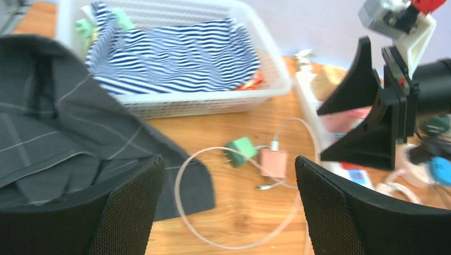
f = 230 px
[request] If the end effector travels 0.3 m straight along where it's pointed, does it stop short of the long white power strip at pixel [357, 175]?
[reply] Nope.
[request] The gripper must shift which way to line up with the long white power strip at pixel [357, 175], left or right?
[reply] Right.
